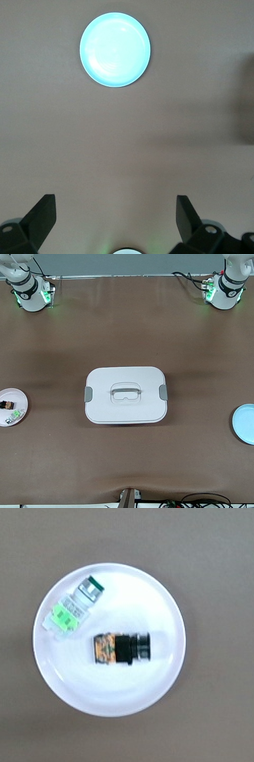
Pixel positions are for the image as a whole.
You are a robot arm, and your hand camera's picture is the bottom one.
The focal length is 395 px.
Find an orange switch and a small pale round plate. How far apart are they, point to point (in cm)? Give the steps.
Orange switch: pixel (122, 648), depth ~ 46.6 cm
Small pale round plate: pixel (113, 692), depth ~ 50.7 cm
Offset across the image ~ 5.3 cm
Depth offset = 50.7 - 46.6 = 4.1 cm
Total distance = sqrt(offset across the image**2 + depth offset**2) = sqrt(5.3**2 + 4.1**2) = 6.7 cm
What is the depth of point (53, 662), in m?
0.497
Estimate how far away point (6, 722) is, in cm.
52.5
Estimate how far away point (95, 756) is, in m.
0.532
